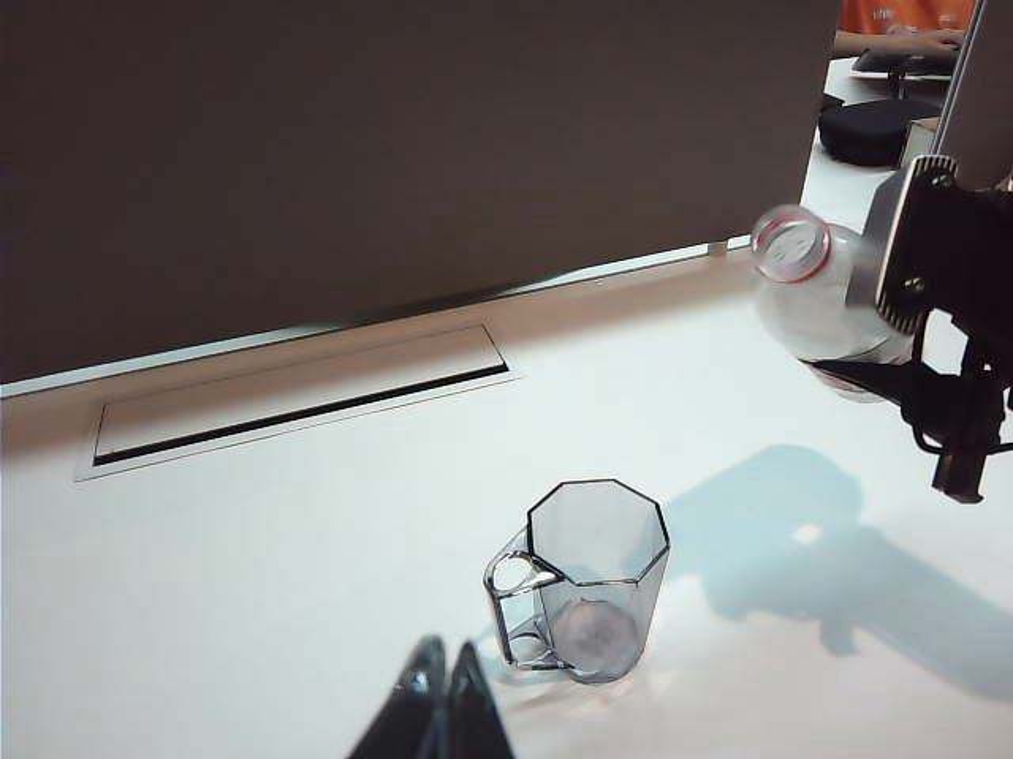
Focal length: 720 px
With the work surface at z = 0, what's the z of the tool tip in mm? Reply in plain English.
I'd estimate 324 mm.
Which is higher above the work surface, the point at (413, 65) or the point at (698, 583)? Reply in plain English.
It's the point at (413, 65).
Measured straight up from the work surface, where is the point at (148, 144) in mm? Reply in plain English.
It's 225 mm up.
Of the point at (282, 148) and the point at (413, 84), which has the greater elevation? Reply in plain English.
It's the point at (413, 84).
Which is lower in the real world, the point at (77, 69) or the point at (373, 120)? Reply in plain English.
The point at (373, 120) is lower.
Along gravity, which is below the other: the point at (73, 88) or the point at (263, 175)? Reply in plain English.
It's the point at (263, 175).
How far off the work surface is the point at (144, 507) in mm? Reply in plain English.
Its height is 0 mm.
